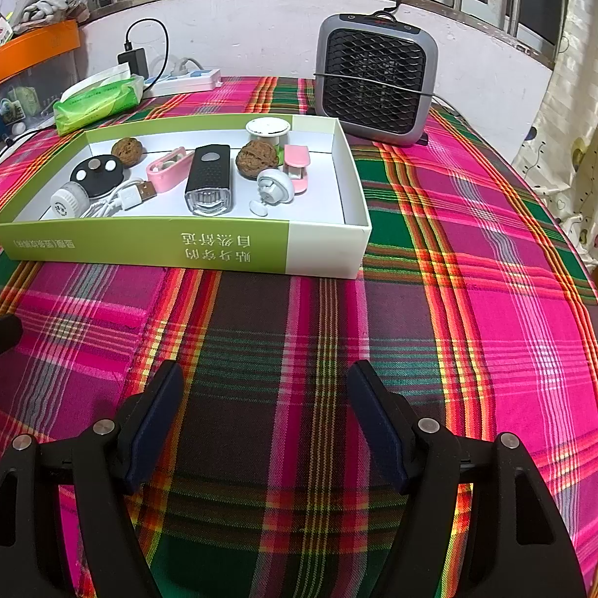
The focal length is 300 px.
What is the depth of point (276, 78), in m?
0.454
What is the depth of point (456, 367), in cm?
12.1
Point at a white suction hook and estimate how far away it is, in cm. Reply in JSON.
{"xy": [275, 187], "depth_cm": 17.7}
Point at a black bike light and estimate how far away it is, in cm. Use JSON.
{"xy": [209, 179], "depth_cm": 17.5}
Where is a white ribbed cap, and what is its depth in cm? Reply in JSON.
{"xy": [69, 202], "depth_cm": 17.4}
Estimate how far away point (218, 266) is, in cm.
15.4
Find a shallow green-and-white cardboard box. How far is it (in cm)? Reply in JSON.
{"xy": [177, 250], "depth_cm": 14.7}
